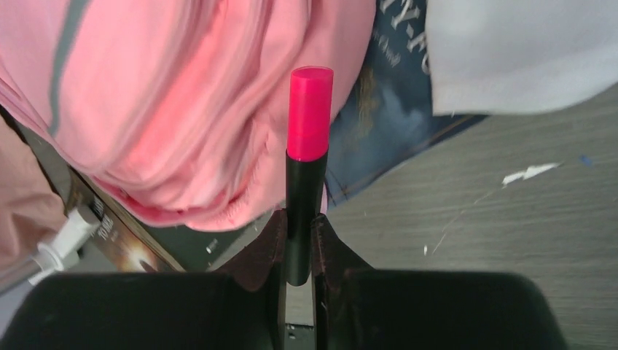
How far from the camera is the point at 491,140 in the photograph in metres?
0.19

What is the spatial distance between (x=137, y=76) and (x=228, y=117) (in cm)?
5.8

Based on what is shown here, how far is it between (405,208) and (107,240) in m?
0.41

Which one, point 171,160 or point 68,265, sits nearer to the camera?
point 171,160

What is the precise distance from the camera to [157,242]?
14.52 inches

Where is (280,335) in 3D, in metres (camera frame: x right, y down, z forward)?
(-0.005, 0.034, 0.068)

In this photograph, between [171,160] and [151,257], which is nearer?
[171,160]

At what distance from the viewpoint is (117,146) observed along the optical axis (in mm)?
208

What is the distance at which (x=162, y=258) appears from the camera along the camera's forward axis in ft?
1.25

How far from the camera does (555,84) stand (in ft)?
0.44

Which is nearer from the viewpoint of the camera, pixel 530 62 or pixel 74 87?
pixel 530 62

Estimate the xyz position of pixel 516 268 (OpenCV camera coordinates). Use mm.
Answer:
(150, 64, 222)

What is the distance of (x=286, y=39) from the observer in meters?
0.15

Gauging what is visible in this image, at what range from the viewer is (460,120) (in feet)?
0.54

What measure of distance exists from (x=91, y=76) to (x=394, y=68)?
17.9cm

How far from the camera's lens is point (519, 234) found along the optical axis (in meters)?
0.21

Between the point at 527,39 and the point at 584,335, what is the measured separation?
21.8 centimetres

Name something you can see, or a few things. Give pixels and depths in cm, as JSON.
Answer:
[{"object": "pink cap", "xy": [310, 109], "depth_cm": 9.8}, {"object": "white cloth", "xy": [517, 51], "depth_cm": 14.0}, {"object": "bag", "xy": [167, 109], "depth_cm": 17.5}, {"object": "dark blue book", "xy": [379, 124], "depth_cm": 19.2}]
